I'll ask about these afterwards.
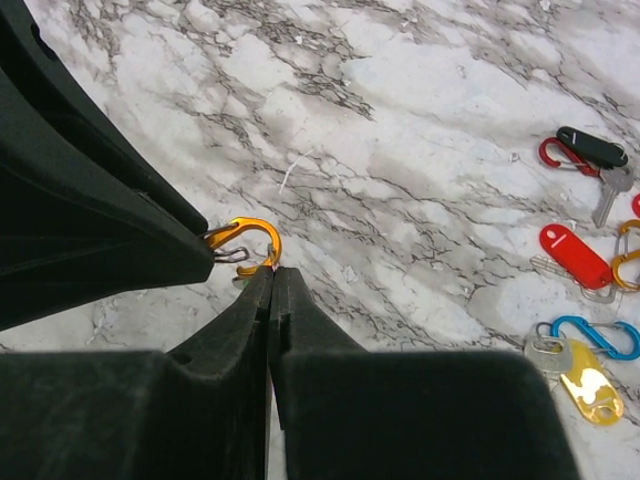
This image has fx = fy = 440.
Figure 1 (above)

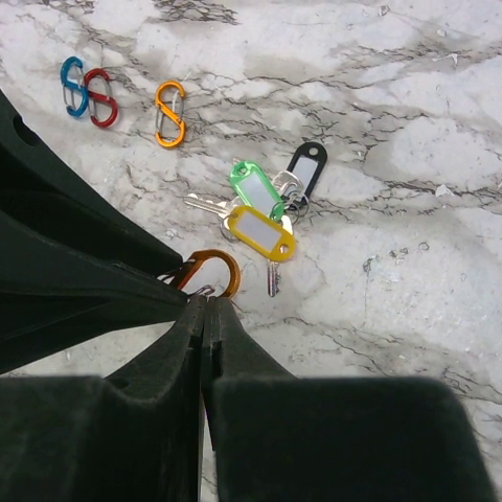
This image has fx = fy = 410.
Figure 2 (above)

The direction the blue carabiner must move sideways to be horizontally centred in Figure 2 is right.
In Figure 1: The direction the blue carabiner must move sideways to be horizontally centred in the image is left.
